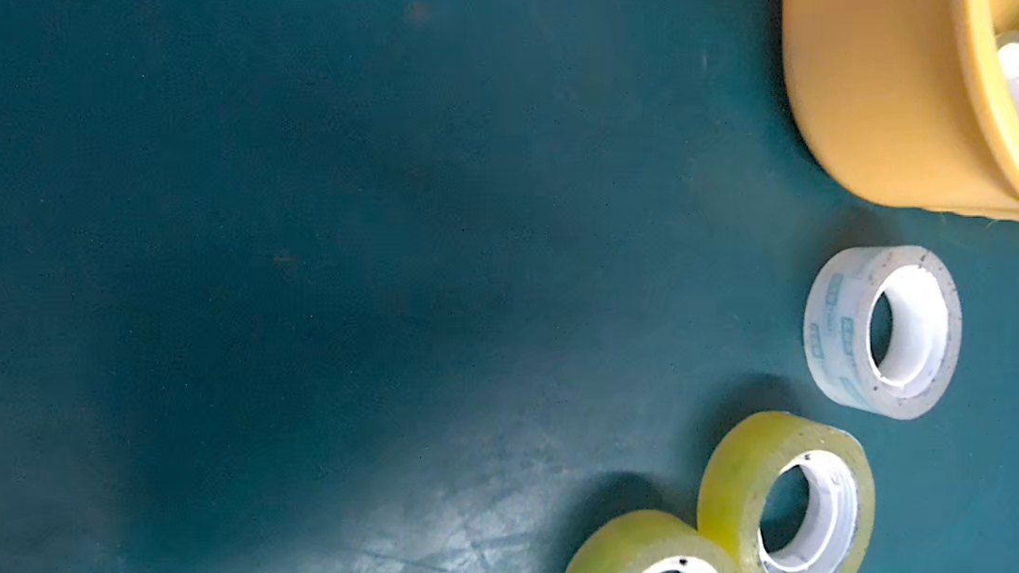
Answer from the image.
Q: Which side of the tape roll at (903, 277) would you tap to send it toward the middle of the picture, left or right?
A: right
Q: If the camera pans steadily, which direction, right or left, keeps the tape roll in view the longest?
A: right
